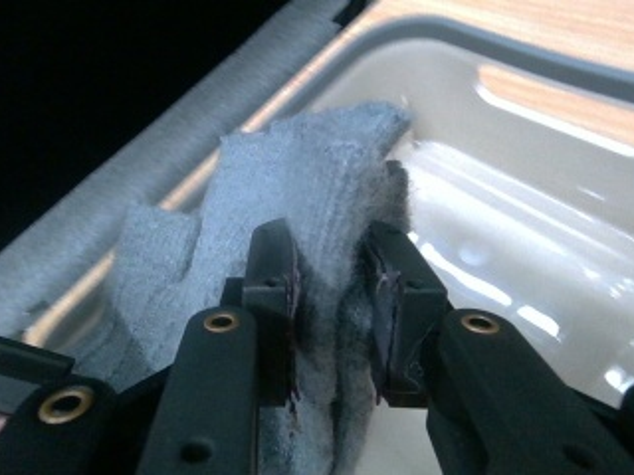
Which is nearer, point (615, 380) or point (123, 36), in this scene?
point (615, 380)

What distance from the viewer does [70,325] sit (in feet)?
0.643

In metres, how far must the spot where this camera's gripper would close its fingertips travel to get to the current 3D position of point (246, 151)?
0.067

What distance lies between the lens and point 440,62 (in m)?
0.227

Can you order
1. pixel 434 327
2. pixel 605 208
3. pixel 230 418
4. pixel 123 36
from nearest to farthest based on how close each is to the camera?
pixel 230 418 < pixel 434 327 < pixel 605 208 < pixel 123 36

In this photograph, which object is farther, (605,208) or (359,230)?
(605,208)

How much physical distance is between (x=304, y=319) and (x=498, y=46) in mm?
167

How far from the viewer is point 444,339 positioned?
7.1 cm

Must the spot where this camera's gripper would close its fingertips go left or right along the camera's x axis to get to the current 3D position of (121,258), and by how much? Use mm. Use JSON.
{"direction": "left", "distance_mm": 84}

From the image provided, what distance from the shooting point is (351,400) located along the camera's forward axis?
0.314ft

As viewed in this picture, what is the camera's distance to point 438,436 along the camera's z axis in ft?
0.233

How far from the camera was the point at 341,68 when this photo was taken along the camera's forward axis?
0.228m

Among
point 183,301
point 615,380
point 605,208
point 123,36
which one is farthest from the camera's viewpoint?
point 123,36

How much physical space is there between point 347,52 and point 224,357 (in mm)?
203

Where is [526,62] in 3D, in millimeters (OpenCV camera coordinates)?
(90, -76, 192)

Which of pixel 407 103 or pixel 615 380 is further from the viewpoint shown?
pixel 407 103

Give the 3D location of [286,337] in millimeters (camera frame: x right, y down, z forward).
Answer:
(-6, 18, 76)

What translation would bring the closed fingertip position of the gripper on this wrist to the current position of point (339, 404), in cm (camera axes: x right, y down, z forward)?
(0.5, 3.1, -1.7)

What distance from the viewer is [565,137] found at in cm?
20.6

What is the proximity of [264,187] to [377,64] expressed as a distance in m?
0.132

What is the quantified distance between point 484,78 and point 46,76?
433mm

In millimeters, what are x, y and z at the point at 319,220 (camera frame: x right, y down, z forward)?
(0, -4, 95)

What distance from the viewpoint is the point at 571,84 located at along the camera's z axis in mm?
183

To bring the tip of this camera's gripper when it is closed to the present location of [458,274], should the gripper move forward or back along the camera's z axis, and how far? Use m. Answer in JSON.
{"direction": "forward", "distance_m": 0.124}

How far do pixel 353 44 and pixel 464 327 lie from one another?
19.4 cm

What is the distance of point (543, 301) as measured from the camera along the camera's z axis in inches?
8.60
